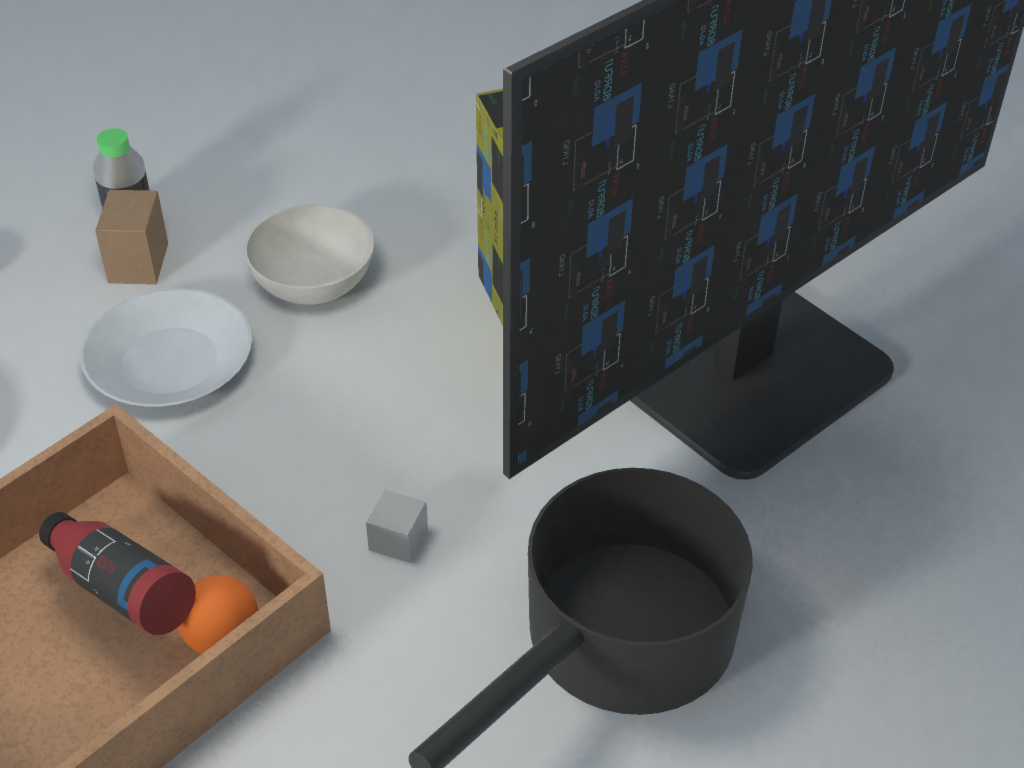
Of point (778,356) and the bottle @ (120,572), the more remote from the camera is point (778,356).
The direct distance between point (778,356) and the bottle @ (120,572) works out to 0.63 meters.
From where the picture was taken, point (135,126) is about 1.70 meters away.
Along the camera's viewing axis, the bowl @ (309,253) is 1.54 meters out.
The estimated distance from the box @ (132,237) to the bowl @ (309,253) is 0.17 meters.
